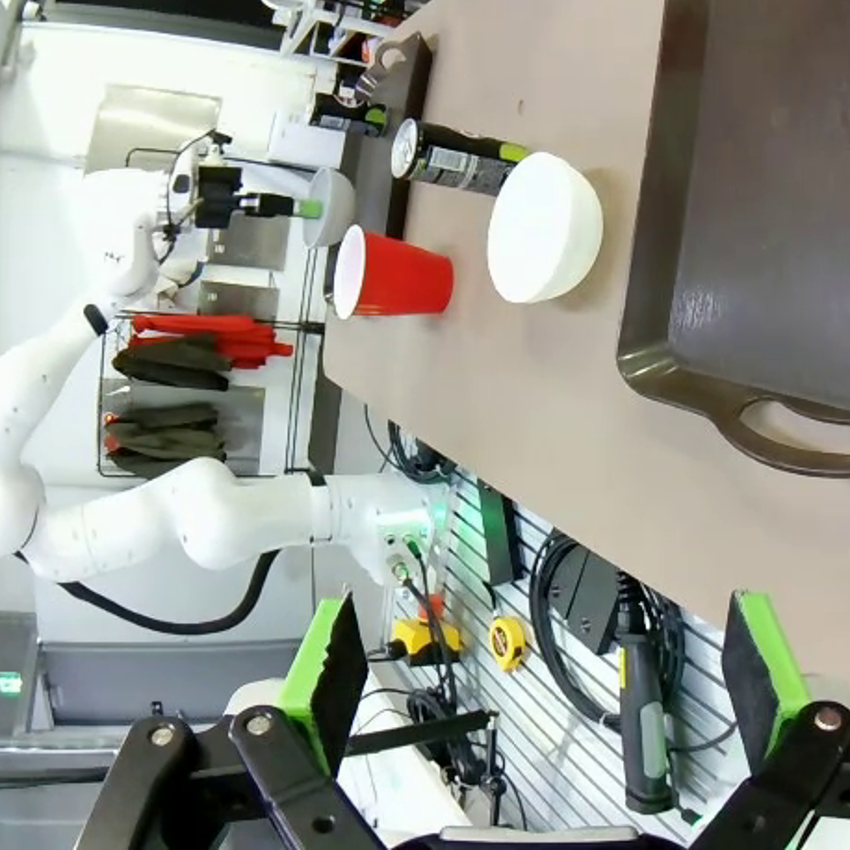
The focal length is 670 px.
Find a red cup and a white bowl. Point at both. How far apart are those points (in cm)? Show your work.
Red cup: at (386, 275), depth ≈ 65.0 cm
White bowl: at (548, 214), depth ≈ 45.9 cm
Gap in the image plane ≈ 15.4 cm
Depth gap = 65.0 − 45.9 = 19.1 cm
Straight-line distance = √(gap in the image plane² + depth gap²) = √(15.4² + 19.1²) = 24.5 cm
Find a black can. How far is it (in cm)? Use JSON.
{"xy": [437, 154], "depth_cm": 52.8}
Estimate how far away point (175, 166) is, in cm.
75.8
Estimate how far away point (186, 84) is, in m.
3.290
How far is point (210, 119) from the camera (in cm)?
342.1
